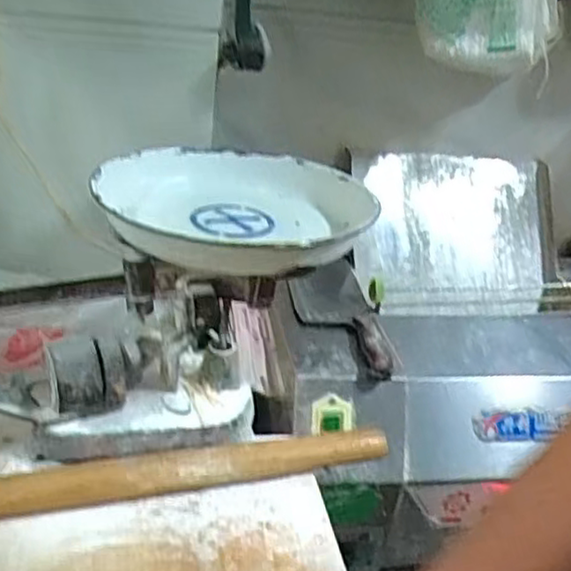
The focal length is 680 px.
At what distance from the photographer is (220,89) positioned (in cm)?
80.2

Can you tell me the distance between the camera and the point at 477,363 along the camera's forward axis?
0.835 m

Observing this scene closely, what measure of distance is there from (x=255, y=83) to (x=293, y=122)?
0.156 metres

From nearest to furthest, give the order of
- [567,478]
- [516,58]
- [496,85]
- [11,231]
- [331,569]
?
[567,478]
[331,569]
[11,231]
[516,58]
[496,85]

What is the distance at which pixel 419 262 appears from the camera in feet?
3.510

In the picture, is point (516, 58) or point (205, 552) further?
point (516, 58)

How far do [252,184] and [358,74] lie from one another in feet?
1.160

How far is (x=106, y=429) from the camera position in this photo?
2.119ft

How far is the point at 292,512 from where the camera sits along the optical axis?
2.105 feet

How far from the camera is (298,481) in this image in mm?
673

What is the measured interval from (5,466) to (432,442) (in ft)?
1.551

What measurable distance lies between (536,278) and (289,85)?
1.619 feet

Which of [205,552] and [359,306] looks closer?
[205,552]

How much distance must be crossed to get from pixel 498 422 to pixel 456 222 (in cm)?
38.7

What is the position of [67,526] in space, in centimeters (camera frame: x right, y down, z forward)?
(-19.3, 21.3, 59.3)

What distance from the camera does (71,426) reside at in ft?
2.097

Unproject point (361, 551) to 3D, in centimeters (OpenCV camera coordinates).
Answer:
(9.5, 33.3, 85.0)

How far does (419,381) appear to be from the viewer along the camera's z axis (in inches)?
31.63

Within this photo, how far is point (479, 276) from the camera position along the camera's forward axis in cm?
107.8

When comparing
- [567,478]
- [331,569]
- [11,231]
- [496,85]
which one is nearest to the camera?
[567,478]

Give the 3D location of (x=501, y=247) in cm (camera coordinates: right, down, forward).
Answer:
(34.3, -6.1, 109.1)

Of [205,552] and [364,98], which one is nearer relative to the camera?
[205,552]

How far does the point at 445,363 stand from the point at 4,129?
1.836 ft
